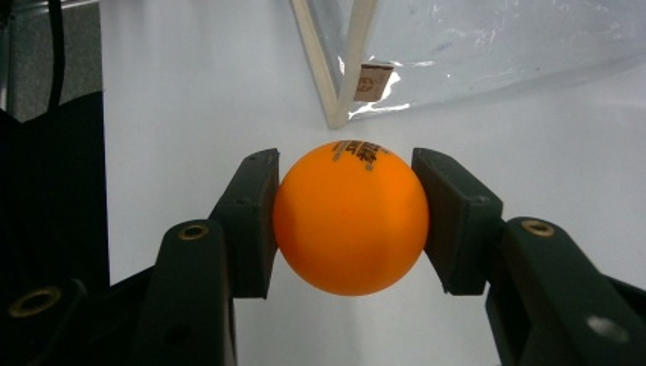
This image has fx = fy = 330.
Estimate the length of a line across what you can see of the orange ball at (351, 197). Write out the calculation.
Physical span ≈ 4.3 cm
Endpoints: (351, 141), (351, 295)
Apparent span = 295 − 141 = 154 px
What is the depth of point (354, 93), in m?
0.189
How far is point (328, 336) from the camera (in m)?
0.197
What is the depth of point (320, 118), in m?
0.226
